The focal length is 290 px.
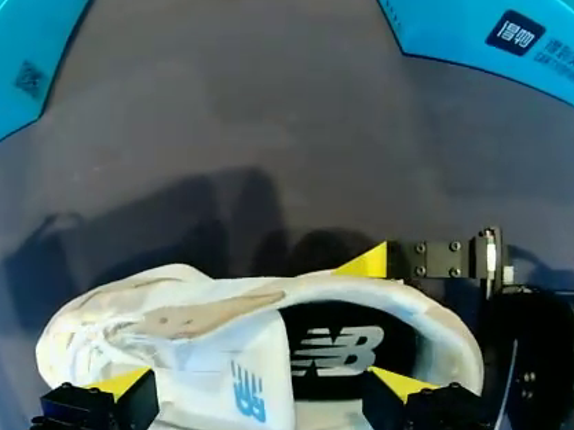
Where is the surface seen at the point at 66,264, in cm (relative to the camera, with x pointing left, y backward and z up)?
(20.2, -21.0, -3.8)

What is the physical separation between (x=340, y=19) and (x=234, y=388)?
32.3 cm

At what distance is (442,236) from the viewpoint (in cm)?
20.3

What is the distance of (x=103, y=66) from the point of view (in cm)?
25.5

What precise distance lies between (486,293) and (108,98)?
0.354 meters

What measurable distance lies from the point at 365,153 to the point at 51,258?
299 millimetres

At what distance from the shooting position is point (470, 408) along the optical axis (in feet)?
0.187

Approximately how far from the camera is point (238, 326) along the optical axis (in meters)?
0.102

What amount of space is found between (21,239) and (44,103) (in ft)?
0.570

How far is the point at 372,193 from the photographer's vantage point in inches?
8.33

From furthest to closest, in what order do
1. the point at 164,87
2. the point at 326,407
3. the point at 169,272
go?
the point at 164,87, the point at 169,272, the point at 326,407

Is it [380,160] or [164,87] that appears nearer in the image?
[380,160]

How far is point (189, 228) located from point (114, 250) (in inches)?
2.78

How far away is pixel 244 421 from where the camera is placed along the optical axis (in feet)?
0.325

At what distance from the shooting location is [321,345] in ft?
0.507

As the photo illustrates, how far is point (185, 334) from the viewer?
0.089 metres

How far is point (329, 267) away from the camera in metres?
0.202

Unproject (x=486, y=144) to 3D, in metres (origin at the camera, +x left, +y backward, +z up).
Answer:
(-0.184, -0.218, 0.072)

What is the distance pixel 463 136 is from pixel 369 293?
0.628 ft

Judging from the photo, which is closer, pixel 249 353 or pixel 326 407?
pixel 249 353

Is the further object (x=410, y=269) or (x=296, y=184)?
(x=296, y=184)

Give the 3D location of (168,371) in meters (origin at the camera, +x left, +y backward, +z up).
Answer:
(0.054, -0.111, -0.071)

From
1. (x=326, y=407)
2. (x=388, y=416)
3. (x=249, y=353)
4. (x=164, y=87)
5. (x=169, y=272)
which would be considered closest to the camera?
(x=388, y=416)
